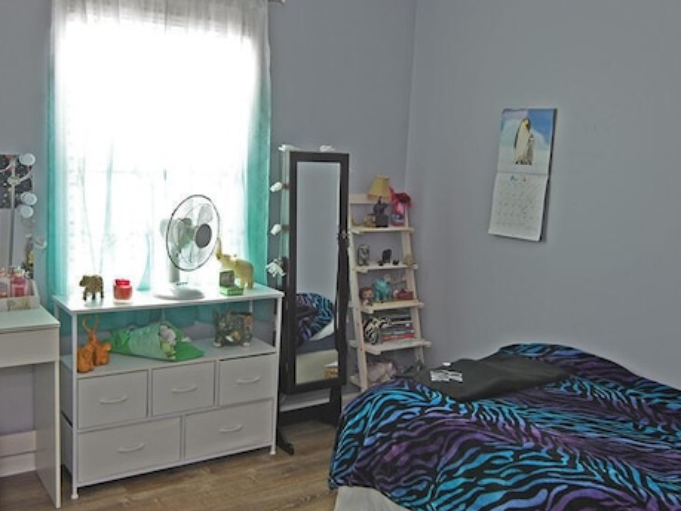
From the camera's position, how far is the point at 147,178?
3422mm

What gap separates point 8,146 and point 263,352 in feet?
4.98

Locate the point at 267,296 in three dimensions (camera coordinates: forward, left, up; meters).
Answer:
(3.58, 0.36, -0.20)

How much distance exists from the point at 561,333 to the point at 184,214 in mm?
1909

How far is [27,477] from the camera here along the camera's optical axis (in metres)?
3.26

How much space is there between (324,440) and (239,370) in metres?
0.69

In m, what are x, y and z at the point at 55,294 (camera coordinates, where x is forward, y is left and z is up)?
(3.25, 1.30, -0.18)

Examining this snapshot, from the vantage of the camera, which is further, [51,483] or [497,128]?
[497,128]

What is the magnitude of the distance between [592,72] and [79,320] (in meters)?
2.66

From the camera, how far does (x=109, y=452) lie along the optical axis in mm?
3175

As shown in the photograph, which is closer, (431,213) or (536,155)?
(536,155)

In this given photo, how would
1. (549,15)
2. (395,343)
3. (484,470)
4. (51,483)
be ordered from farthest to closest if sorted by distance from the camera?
(395,343), (549,15), (51,483), (484,470)

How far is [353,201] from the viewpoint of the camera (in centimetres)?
415

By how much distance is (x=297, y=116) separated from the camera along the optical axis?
396 centimetres

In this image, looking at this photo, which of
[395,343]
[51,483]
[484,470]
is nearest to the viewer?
[484,470]

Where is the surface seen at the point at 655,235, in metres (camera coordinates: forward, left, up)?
(3.20, -1.34, 0.09)

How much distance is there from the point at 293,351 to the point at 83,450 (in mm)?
1163

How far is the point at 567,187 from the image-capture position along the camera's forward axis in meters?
3.54

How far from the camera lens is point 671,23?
3100mm

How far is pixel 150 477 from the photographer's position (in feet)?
10.9

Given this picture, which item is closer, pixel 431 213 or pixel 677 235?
pixel 677 235

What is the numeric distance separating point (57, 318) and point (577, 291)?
240 centimetres

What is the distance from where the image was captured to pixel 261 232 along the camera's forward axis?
12.6 feet
